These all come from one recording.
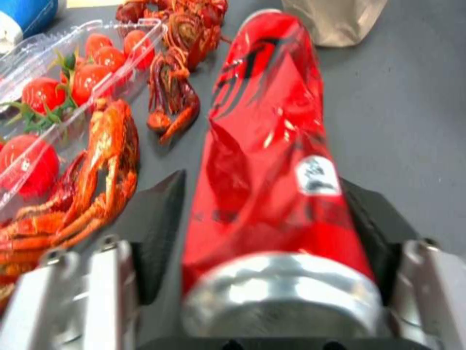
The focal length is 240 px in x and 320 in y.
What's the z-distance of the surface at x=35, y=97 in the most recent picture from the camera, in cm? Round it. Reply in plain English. Its depth is about 20 centimetres.
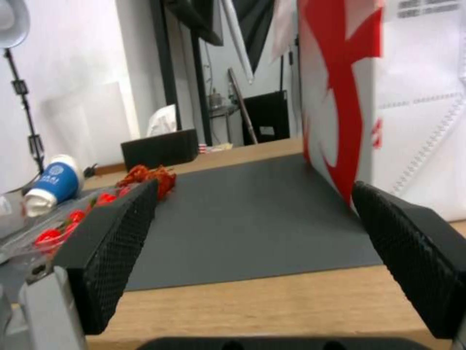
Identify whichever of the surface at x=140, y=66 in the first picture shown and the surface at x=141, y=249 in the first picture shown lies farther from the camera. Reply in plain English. The surface at x=140, y=66 in the first picture shown is further.
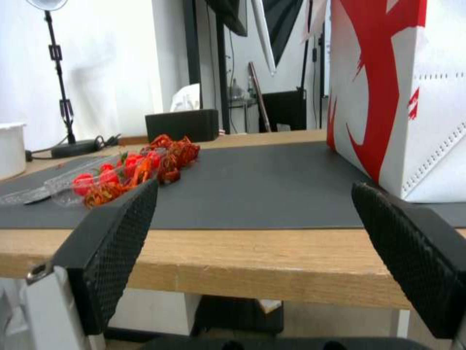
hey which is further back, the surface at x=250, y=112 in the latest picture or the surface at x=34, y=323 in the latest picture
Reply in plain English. The farther one is the surface at x=250, y=112 in the latest picture.
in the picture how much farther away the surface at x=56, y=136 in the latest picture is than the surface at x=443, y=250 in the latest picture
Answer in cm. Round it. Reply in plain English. That's about 94 centimetres.
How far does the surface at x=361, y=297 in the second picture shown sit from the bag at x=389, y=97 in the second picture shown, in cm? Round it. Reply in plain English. It's about 14 centimetres.
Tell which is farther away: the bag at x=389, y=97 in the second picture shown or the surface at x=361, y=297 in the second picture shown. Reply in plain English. The bag at x=389, y=97 in the second picture shown sits farther back.
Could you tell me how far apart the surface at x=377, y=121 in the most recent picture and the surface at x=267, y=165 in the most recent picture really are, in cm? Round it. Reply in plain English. It's about 20 centimetres.
